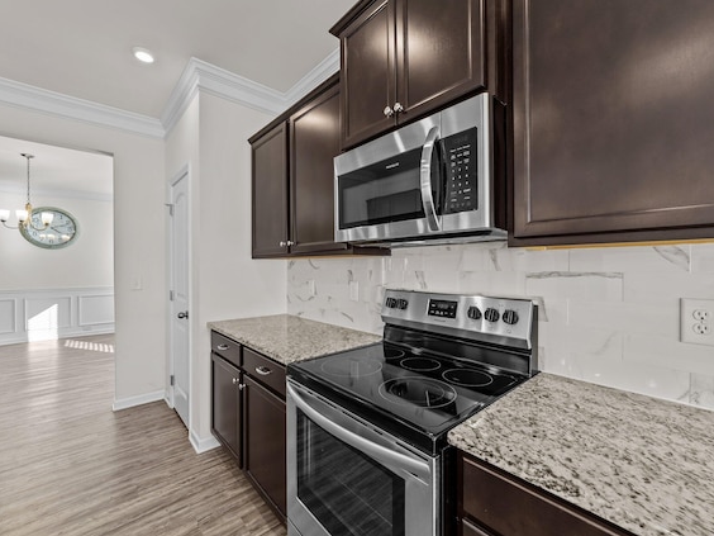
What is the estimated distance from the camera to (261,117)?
2674 mm

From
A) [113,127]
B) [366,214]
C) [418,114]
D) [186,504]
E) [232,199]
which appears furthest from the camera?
[113,127]

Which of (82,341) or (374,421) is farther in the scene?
(82,341)

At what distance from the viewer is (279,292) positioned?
277 cm

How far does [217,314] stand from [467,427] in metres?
2.06

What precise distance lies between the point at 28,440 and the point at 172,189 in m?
2.24

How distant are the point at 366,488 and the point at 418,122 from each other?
1.26 meters

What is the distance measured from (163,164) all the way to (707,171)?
384 cm

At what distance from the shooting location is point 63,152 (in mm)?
4015

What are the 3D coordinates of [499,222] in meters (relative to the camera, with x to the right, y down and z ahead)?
(0.45, -0.14, 1.04)

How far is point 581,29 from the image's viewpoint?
855 mm

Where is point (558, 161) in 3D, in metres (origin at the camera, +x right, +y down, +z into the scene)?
(0.56, -0.29, 0.90)

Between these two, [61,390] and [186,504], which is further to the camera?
[61,390]

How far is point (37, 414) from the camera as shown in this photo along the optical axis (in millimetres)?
2952

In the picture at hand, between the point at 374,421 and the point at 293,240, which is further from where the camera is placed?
the point at 293,240

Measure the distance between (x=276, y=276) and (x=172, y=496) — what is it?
156 centimetres

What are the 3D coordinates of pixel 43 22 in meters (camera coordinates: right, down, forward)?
(-1.78, -1.40, 1.90)

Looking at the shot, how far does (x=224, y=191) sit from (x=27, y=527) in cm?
215

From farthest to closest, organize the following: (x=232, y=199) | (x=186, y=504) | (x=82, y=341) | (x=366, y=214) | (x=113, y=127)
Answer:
(x=82, y=341) > (x=113, y=127) > (x=232, y=199) > (x=186, y=504) > (x=366, y=214)

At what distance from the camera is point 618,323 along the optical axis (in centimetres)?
105

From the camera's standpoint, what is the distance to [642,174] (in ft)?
2.51

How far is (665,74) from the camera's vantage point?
0.73 m

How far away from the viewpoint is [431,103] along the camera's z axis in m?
1.16
